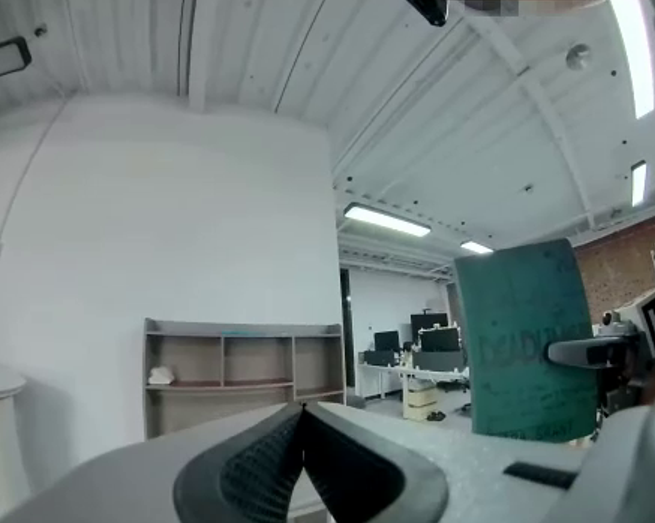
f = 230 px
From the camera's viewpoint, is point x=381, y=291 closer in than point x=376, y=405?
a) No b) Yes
a)
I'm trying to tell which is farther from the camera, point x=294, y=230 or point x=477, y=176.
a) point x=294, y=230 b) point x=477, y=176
b)
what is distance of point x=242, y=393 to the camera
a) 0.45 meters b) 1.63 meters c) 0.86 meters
c)
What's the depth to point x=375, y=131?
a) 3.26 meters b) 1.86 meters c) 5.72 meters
b)
